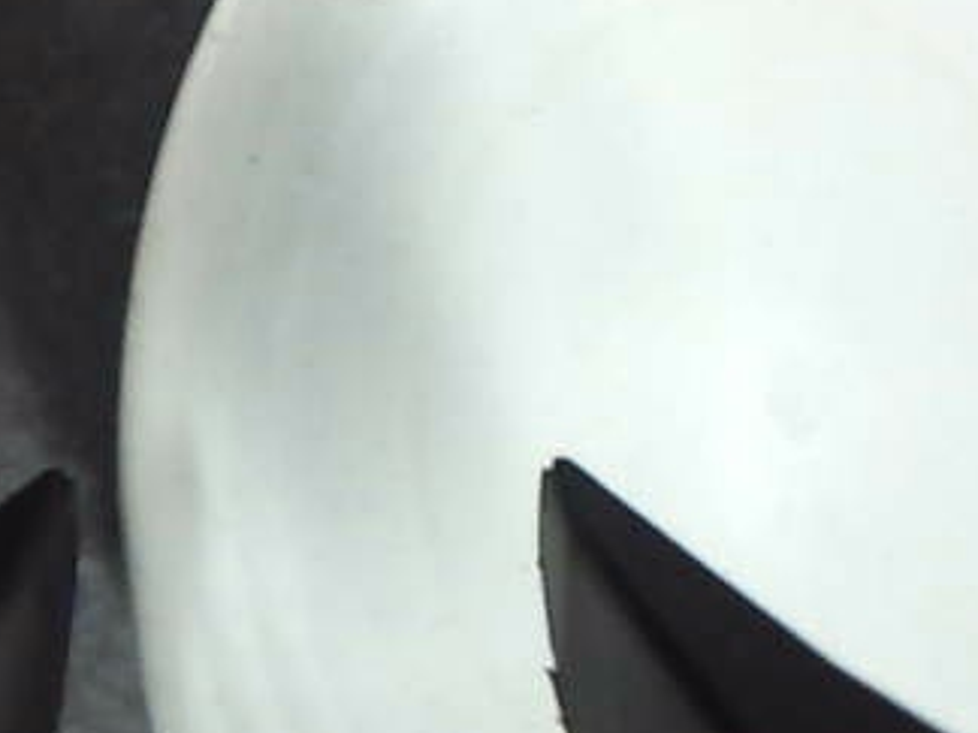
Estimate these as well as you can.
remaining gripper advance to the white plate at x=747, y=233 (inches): 2.9
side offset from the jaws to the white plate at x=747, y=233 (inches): 2.4 to the right
